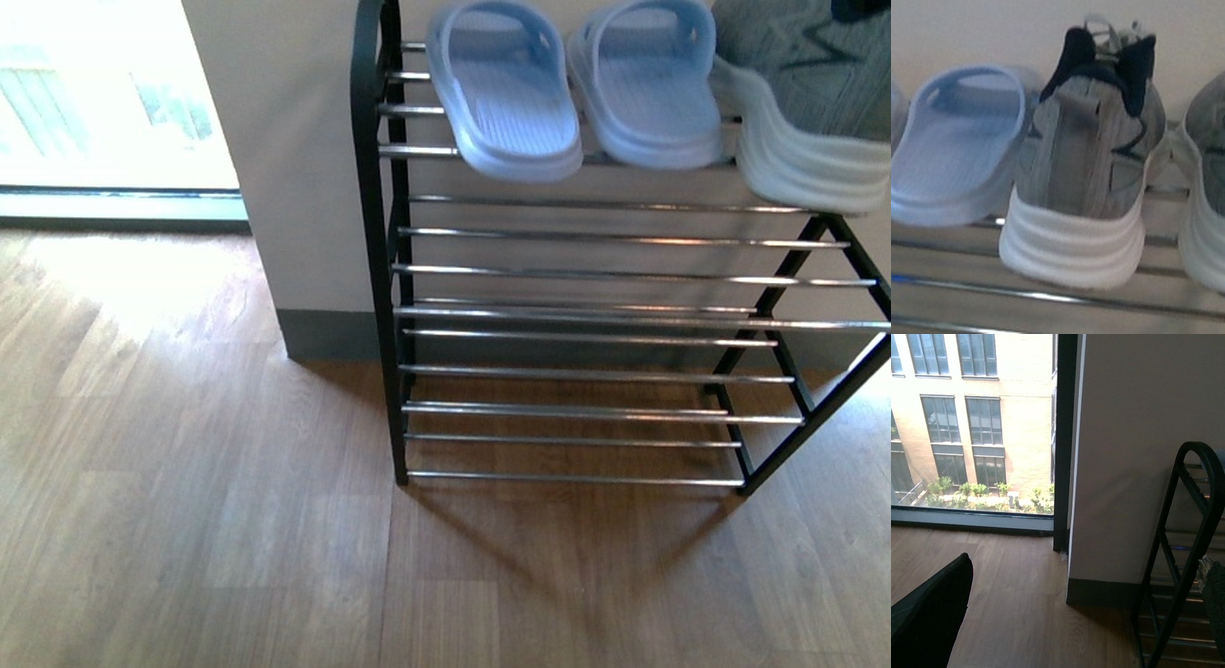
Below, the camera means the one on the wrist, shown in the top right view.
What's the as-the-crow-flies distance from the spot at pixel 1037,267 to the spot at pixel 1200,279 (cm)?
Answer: 9.0 centimeters
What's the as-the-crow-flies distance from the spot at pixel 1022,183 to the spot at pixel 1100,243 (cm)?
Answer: 5.6 centimeters
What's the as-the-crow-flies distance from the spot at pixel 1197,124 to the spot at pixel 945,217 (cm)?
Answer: 16.1 centimeters
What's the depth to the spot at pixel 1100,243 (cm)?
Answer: 33.0 centimeters
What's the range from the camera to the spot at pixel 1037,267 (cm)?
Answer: 33.0 centimeters
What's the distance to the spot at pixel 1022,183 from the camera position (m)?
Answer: 0.344 meters
